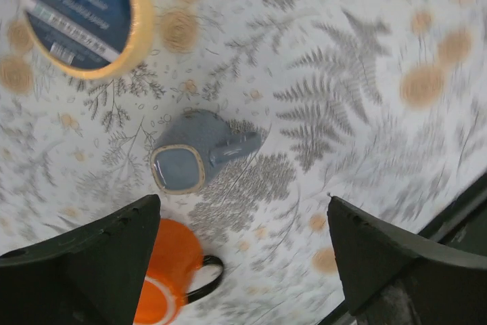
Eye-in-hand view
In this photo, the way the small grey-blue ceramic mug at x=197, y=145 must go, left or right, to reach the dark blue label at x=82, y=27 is left.
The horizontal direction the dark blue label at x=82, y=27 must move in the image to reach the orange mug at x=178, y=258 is right.
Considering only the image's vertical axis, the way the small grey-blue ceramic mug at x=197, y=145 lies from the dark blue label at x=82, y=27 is down.
